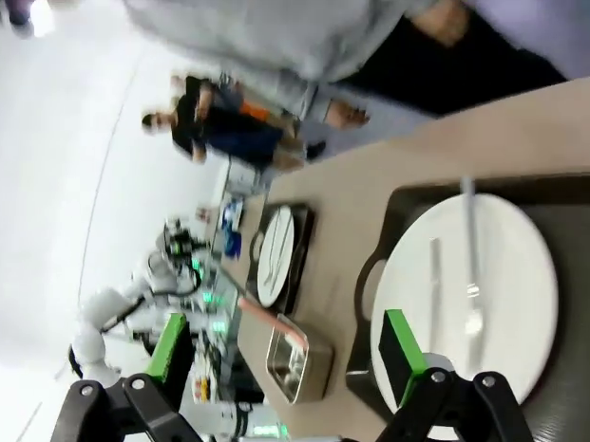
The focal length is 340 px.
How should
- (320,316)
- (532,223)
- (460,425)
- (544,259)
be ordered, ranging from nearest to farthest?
(460,425)
(544,259)
(532,223)
(320,316)

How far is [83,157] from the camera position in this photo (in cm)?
398.8

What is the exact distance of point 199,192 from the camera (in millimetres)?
4547

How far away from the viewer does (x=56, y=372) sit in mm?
3820

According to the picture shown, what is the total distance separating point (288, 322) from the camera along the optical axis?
638 mm

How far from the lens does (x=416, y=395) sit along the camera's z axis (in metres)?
0.09

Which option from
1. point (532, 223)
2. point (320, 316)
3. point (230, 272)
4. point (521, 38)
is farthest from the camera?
point (230, 272)

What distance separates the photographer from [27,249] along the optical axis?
12.142ft

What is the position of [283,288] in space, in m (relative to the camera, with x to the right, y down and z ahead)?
(-0.028, 0.164, 0.823)

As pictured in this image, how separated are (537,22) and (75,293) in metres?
5.32

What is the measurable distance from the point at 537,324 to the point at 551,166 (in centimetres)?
14.9

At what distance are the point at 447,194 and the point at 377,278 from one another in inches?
6.66

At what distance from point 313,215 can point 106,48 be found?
4938mm

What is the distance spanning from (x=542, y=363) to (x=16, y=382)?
5.73 meters

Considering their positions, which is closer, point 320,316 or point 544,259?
point 544,259

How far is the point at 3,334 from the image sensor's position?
11.590 ft

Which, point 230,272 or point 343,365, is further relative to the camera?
point 230,272

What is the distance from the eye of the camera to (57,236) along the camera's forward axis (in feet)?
12.72

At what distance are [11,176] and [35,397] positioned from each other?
10.153 ft

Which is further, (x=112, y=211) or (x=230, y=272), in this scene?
(x=112, y=211)

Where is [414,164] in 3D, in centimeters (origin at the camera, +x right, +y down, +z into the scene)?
(17.4, -8.3, 47.7)

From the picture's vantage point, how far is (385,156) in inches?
21.86

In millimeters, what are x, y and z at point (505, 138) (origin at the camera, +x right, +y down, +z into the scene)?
(233, -93, 325)
